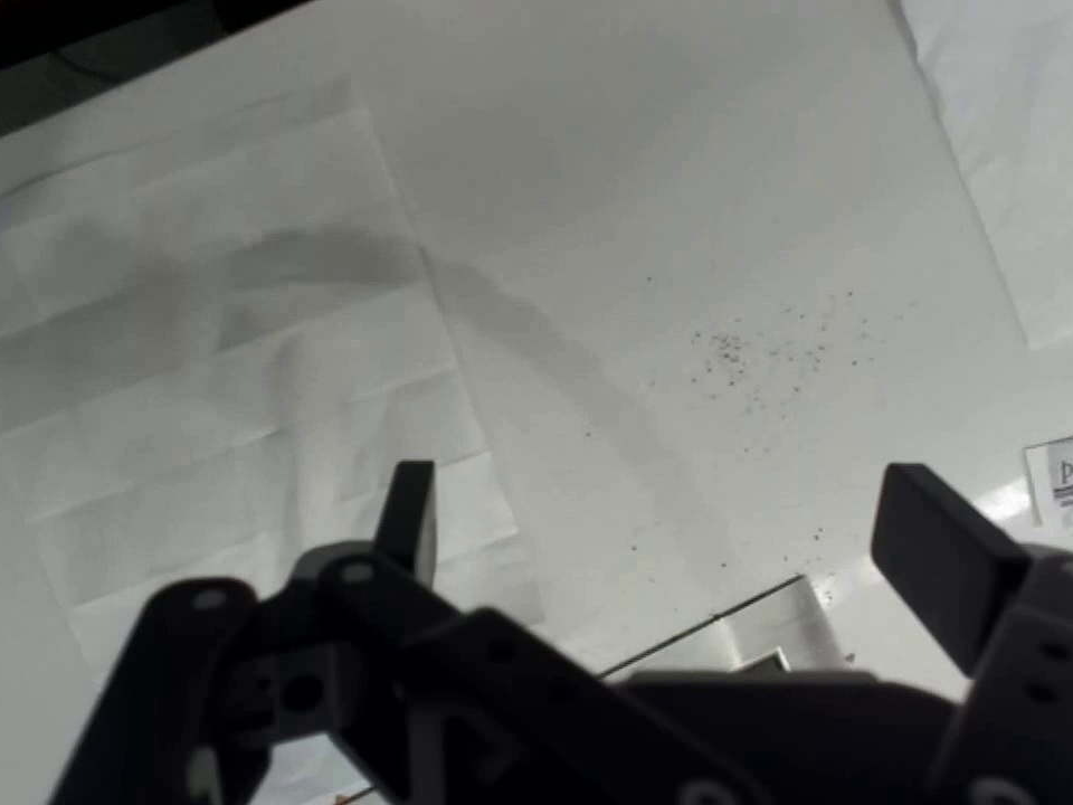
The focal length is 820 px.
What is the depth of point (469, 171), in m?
0.227
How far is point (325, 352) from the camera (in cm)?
22.8
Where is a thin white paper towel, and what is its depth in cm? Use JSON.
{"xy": [183, 309], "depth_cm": 22.4}
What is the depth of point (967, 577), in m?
0.130
